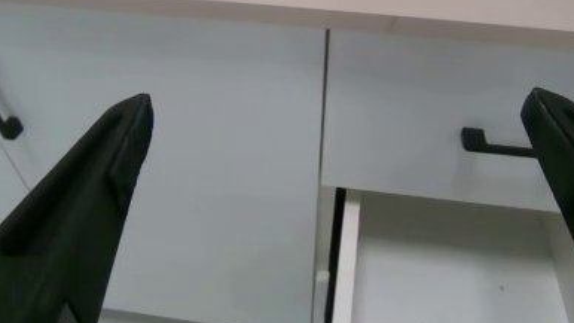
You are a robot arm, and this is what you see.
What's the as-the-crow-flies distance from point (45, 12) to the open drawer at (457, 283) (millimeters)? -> about 560 mm
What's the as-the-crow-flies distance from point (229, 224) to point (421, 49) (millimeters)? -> about 327 mm
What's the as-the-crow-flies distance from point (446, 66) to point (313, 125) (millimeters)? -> about 136 mm
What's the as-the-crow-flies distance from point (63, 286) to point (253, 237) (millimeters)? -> about 539 mm
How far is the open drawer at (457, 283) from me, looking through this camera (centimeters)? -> about 63.6 cm
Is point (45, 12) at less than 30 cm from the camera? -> nope
